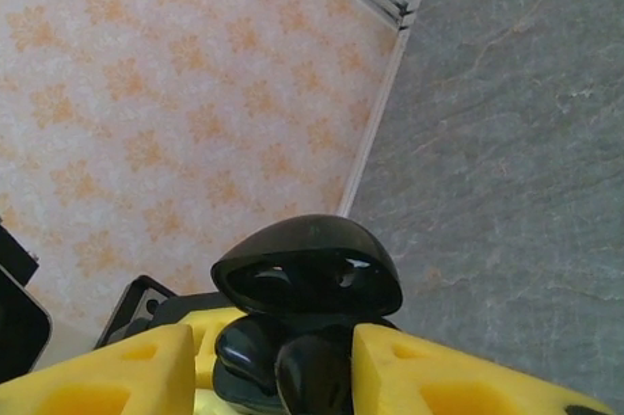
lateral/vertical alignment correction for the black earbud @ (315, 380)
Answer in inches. 0.3 right, 0.2 down
